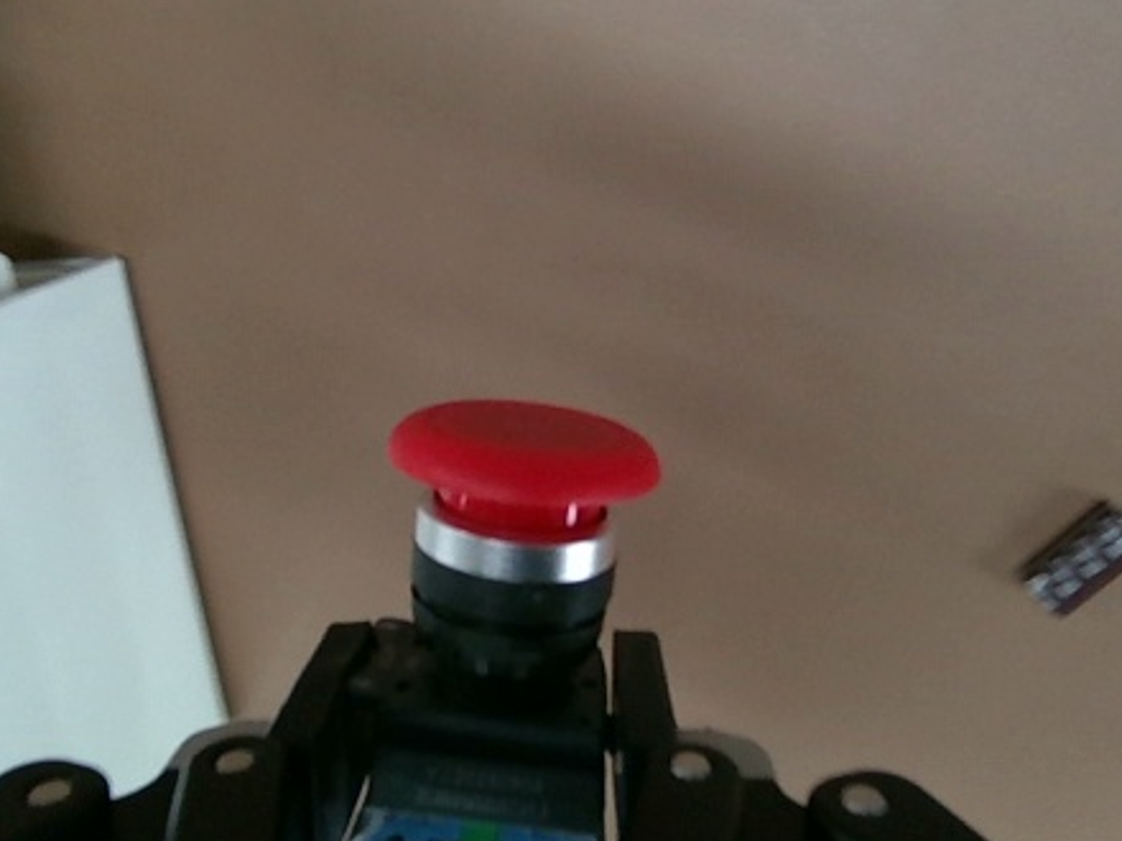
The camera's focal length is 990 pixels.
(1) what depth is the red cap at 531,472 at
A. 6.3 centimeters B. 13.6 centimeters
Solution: B.
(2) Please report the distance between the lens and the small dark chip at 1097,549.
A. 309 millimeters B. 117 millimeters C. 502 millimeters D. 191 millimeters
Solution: C.
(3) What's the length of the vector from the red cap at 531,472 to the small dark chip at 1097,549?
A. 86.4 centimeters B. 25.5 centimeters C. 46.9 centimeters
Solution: C.
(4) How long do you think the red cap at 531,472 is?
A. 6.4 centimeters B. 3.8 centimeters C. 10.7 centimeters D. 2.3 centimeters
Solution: B.
